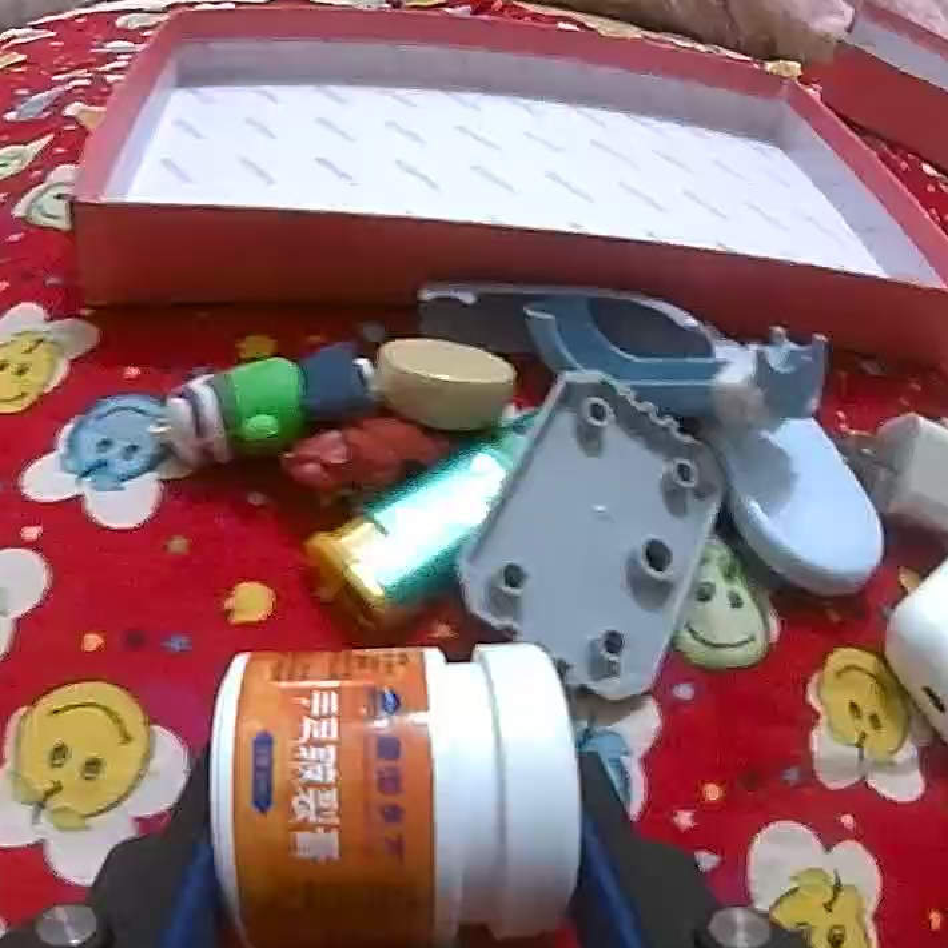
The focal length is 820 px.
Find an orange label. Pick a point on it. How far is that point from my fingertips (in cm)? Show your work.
Where the fingertips would meet: pixel (392, 775), depth ≈ 13.1 cm
Orange label: pixel (334, 765), depth ≈ 9.2 cm
Forward = object depth − fingertip depth = 9.2 − 13.1 = -3.9 cm
Right of the fingertips ≈ -0.7 cm
Down from the fingertips ≈ -1.1 cm
Total distance = √(forward² + right² + down²) = √((-3.9)² + (-0.7)² + (-1.1)²) = 4.1 cm
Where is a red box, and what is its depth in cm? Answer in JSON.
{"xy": [208, 247], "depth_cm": 18.7}
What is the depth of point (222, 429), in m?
0.165
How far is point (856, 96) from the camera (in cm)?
39.5
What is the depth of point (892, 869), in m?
0.132
